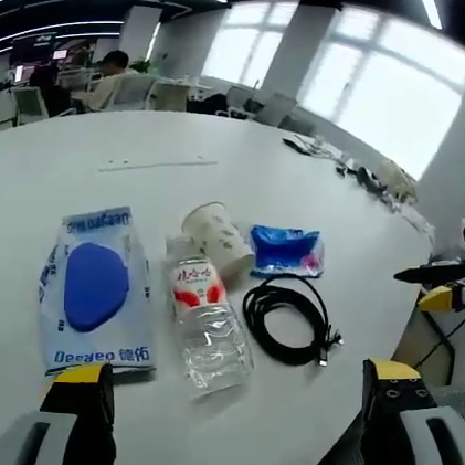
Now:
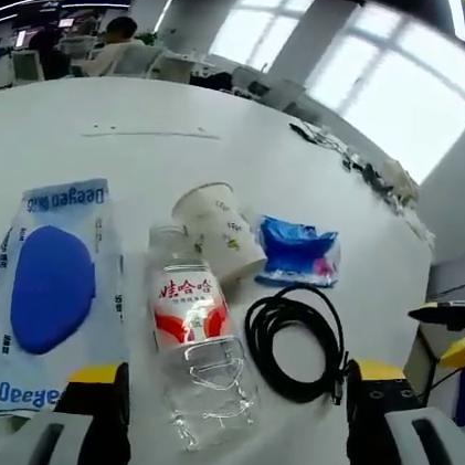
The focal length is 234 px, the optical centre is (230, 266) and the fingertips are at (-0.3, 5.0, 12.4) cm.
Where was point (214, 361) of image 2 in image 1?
[218, 331]
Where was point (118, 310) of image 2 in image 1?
[147, 297]
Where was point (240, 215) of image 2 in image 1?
[231, 225]
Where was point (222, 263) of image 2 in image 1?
[220, 259]
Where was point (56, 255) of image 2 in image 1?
[96, 263]
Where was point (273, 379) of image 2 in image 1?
[267, 346]
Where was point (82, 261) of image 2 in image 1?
[117, 266]
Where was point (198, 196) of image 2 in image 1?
[199, 213]
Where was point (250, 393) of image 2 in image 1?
[246, 352]
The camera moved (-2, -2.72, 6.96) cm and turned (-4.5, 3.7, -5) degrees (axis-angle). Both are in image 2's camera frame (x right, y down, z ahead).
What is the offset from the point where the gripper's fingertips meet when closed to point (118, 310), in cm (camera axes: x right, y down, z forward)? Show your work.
Same point in image 1: (147, 297)
Lens distortion: too large to triangulate
Depth by eye ~ 15.8 cm
Right of the camera ~ -8.3 cm
Down from the camera ~ 3.3 cm
Offset = (right, down, depth) - fingertips = (-8.3, 3.3, 15.8) - (-0.3, 5.0, 12.4) = (-8.0, -1.7, 3.4) cm
Between the fingers? no
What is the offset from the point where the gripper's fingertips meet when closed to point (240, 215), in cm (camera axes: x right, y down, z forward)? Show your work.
Same point in image 1: (231, 225)
Lens distortion: small
Corrected for the turn = (231, 225) rotated by (4.5, -3.7, 5) degrees = (220, 205)
Parallax in x = 220 - 240 = -20 px
Pixels from centre = 220 - 230 = -10 px
Depth = (focal length * move right - pixels from centre * move ahead) / parallax = (234 * (-2) - (-10) * 6.96) / (-20) = (-468 - (-69.6)) / (-20) = -398.4 / (-20) = 19.9 cm
Right of the camera = (x - centre x) * depth / focal length = (240 - 230) * 19.9 / 234 = 0.9 cm
Down from the camera = (y - centre y) * depth / focal length = (215 - 266) * 19.9 / 234 = -4.3 cm
Offset = (right, down, depth) - fingertips = (0.9, -4.3, 19.9) - (-0.3, 5.0, 12.4) = (1.2, -9.3, 7.5) cm
Between the fingers? no
